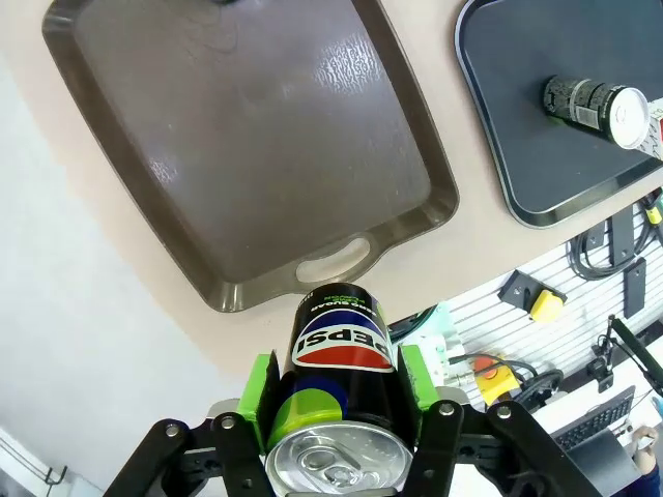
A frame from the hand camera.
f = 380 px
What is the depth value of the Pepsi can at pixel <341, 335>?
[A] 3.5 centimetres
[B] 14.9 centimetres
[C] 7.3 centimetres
B
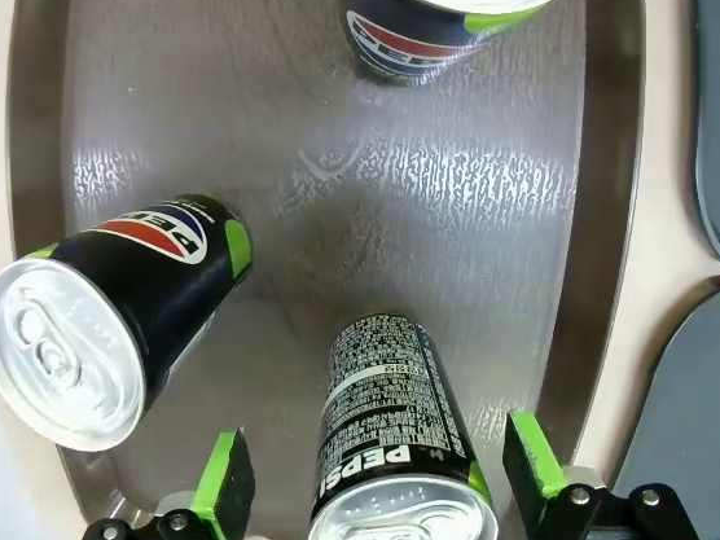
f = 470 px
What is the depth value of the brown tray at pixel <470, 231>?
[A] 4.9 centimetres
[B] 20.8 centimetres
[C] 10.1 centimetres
B
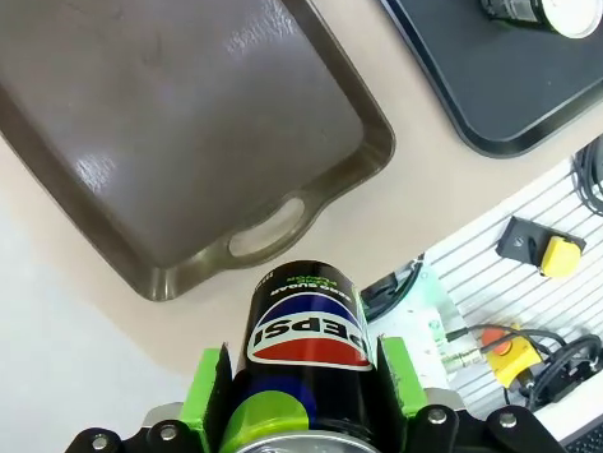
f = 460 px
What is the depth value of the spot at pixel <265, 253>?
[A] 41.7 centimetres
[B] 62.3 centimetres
A
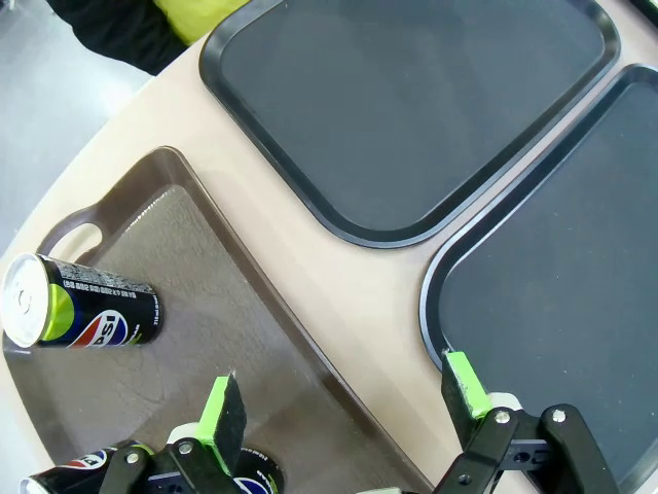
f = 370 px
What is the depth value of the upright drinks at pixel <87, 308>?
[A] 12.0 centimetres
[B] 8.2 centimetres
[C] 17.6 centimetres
C
